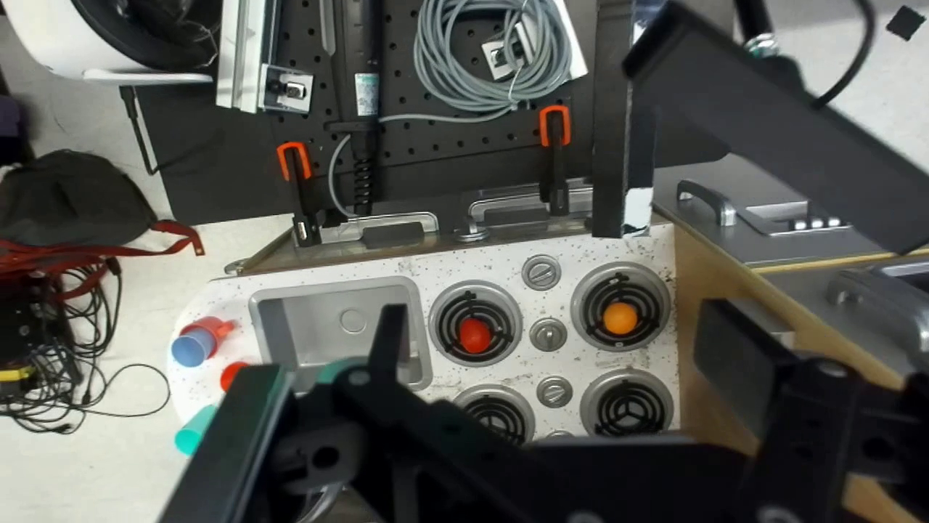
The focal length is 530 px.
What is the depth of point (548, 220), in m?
0.787
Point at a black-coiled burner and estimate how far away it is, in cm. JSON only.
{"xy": [467, 305], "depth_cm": 73.7}
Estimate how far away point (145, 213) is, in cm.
130.5
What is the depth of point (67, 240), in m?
1.114
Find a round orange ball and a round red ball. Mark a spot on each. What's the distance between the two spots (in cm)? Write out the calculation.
Round orange ball: pixel (620, 317), depth: about 70.3 cm
Round red ball: pixel (475, 335), depth: about 71.7 cm
Gap in the image plane: about 19.3 cm
Depth gap = 71.7 - 70.3 = 1.4 cm
Straight-line distance = sqrt(gap in the image plane^2 + depth gap^2) = sqrt(19.3^2 + 1.4^2) = 19.4 cm
